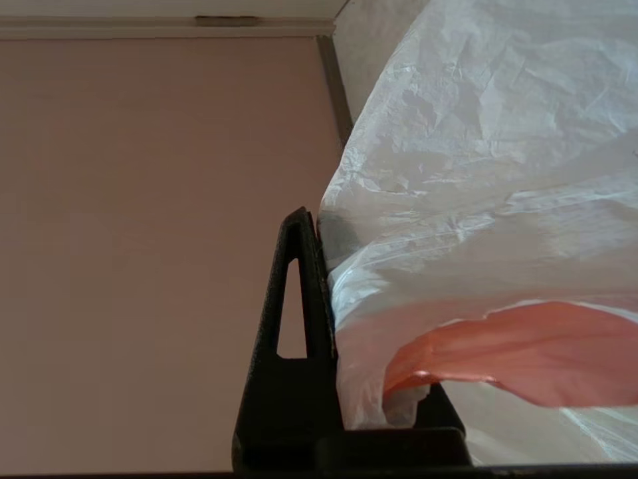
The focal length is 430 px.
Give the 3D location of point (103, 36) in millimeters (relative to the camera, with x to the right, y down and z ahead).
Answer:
(-444, -416, 842)

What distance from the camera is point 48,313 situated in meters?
0.74

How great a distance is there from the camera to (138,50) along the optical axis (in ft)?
2.88

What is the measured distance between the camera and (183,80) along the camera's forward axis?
0.91 meters

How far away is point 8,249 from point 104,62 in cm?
42.0

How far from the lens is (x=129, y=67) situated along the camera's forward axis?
0.87 m

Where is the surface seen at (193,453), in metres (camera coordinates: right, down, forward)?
(-0.240, 0.407, 0.792)

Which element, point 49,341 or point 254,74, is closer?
point 49,341

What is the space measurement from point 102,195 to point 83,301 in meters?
0.20

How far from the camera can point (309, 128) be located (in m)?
1.00

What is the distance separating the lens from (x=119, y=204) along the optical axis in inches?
32.14

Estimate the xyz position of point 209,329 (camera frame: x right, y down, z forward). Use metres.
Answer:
(-0.221, 0.181, 0.843)

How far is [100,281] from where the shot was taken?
0.78 metres

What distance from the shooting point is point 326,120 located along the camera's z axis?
3.356ft

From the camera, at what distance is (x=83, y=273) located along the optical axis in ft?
2.53

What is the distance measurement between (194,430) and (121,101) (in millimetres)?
674

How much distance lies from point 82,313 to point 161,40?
1.941 ft

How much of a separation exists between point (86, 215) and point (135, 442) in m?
0.44

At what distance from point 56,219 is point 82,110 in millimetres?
227

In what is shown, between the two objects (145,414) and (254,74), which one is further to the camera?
(254,74)
